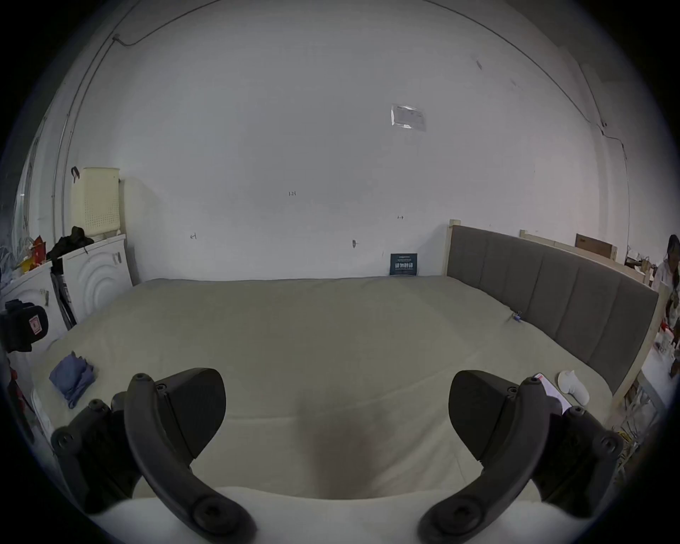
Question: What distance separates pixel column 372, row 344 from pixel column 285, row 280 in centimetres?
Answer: roughly 67.1 cm

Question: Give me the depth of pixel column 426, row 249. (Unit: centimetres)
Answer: roughly 118.0 cm

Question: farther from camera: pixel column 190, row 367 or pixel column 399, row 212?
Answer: pixel column 399, row 212

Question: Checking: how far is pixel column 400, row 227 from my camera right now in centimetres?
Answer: roughly 112.8 cm

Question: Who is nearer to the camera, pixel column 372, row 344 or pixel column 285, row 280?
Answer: pixel column 372, row 344

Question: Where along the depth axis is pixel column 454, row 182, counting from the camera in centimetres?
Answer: roughly 107.4 cm

